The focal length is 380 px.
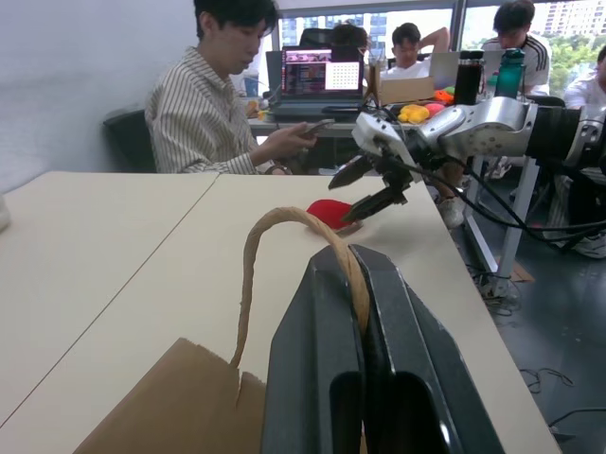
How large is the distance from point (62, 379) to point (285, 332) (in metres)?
0.365

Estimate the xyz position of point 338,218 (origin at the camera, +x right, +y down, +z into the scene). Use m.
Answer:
(0.050, -0.014, 0.528)

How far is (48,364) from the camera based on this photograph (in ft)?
1.155

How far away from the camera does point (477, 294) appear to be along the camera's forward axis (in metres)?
0.414

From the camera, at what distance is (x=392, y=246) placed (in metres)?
0.503

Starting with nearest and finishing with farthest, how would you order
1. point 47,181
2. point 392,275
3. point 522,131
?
point 392,275 < point 522,131 < point 47,181

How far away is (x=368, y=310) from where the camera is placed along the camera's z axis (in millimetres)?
68

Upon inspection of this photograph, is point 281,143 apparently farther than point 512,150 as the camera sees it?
Yes

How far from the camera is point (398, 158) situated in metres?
0.435

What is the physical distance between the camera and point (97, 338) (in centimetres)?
38.1

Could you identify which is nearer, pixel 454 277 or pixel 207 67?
pixel 454 277

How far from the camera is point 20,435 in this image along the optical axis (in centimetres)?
28.8

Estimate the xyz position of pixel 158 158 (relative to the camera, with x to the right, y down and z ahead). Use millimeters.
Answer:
(-358, -175, 921)

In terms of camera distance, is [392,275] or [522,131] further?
[522,131]

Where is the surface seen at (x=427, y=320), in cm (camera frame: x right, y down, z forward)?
(2.2, 1.6, 6.6)

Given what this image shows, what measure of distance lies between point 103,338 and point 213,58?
765 millimetres

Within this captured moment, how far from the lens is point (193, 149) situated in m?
0.916

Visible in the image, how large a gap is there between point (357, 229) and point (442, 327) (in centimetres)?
49.1

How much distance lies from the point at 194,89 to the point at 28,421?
2.560 ft

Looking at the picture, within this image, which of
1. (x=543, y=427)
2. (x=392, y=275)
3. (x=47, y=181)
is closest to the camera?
(x=392, y=275)

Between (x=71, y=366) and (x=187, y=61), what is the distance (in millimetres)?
785

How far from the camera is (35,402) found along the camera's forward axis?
31.5 cm
